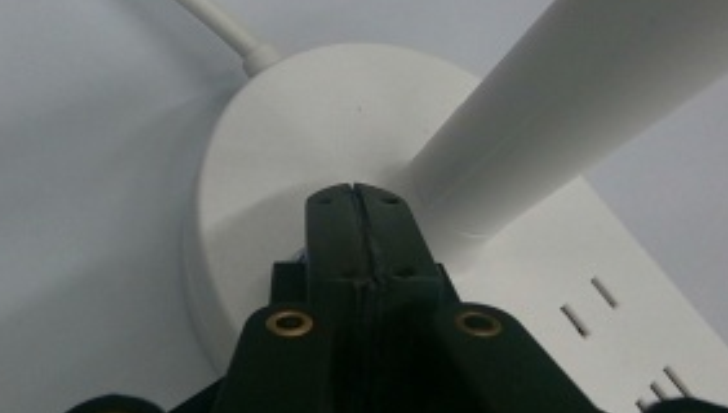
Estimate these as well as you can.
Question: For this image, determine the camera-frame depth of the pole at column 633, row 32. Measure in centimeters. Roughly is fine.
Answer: 7 cm.

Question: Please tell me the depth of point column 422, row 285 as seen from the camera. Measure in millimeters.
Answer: 76 mm.

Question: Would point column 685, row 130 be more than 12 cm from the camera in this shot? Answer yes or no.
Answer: Yes.

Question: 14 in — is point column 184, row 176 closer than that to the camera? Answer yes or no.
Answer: Yes.

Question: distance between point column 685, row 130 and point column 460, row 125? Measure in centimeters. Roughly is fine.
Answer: 18 cm.

